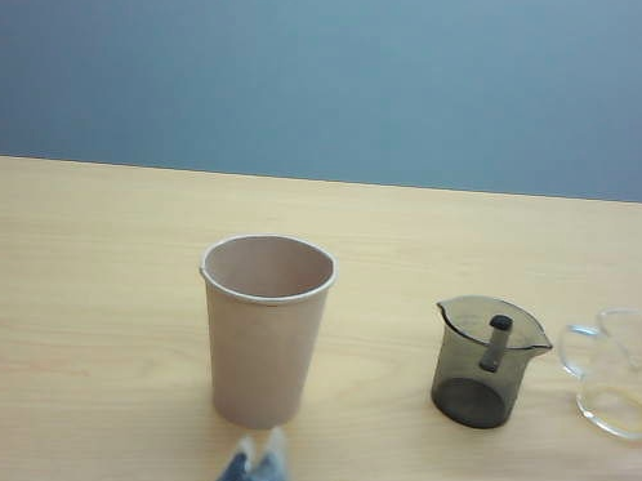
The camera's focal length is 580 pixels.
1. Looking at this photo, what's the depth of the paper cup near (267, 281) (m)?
The depth is 0.346 m.
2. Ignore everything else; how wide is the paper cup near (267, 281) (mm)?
Roughly 58 mm.
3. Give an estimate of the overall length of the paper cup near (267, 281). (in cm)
10.8 cm end to end.
